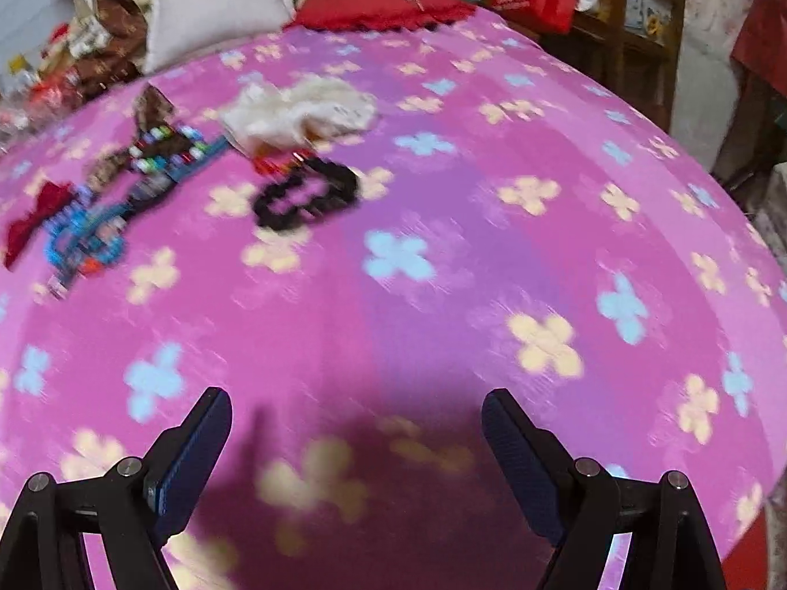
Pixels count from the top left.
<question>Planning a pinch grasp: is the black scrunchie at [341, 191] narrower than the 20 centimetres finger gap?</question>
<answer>yes</answer>
